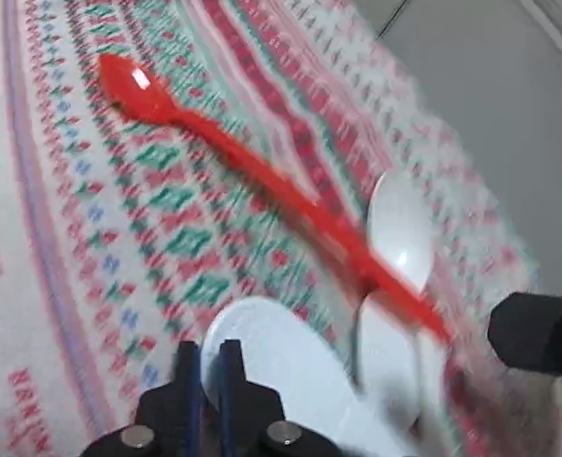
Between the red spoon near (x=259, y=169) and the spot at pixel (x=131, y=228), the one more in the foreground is the spot at pixel (x=131, y=228).
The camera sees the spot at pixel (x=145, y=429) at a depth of 6.9 cm.
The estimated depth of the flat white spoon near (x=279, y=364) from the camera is 12.9 cm.
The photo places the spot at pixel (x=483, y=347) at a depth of 19.9 cm.
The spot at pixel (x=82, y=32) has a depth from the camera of 18.0 cm.
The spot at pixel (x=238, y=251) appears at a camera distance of 15.9 cm.
